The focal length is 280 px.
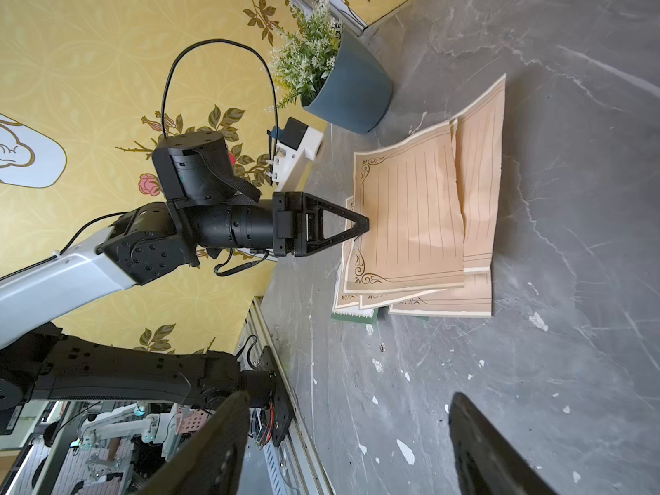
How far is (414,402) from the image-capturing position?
0.288m

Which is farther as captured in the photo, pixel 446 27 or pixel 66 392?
pixel 446 27

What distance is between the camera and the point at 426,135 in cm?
34.5

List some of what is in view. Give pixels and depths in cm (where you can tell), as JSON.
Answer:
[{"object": "paper", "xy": [413, 219], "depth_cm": 32.6}, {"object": "green-edged sheet", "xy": [354, 317]}]

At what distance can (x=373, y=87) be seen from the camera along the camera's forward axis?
0.453 metres

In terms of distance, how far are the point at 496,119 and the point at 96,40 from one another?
675mm

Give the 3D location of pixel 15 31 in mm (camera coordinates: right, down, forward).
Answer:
(-509, -326, 477)

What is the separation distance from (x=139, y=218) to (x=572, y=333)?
39.1 centimetres

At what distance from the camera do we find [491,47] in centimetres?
33.6

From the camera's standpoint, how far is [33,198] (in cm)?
54.6

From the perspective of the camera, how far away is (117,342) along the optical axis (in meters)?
0.685

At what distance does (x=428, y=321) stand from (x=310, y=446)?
265mm

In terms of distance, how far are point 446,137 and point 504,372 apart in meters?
0.239

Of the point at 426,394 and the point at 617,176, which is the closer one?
the point at 617,176

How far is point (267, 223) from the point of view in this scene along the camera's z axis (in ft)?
0.914

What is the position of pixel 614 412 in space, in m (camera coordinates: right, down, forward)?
(0.181, 0.098, 0.168)

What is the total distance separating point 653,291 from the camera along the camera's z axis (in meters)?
0.168

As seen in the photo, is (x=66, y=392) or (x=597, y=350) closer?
(x=597, y=350)
